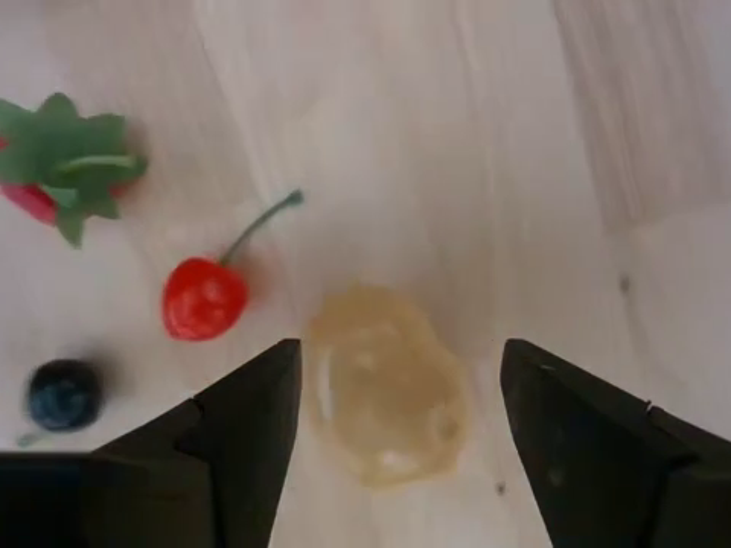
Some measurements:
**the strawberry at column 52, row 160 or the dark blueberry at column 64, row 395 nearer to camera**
the strawberry

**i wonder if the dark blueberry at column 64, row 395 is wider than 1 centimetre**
yes

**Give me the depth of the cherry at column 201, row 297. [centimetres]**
13.7 centimetres

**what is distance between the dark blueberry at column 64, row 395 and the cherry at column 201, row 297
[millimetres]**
59 millimetres

